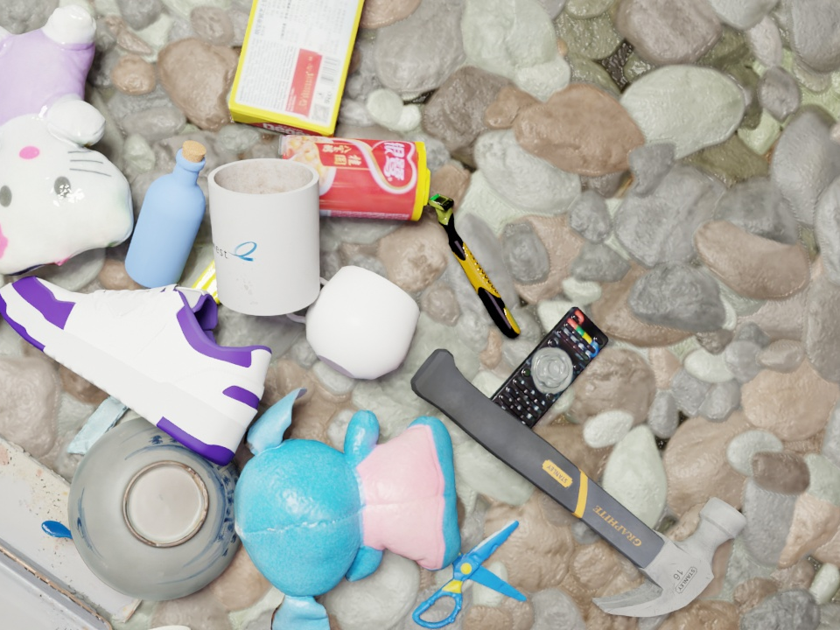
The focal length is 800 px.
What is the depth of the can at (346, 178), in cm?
68.0
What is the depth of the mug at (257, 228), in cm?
63.6
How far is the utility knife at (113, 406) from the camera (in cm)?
69.0
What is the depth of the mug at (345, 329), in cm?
67.3
